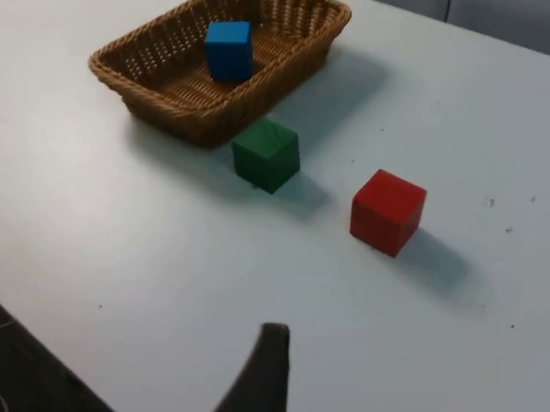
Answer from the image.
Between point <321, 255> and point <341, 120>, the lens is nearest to point <321, 255>.
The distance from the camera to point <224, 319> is 451 millimeters.
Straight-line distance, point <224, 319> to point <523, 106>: 449 millimeters.
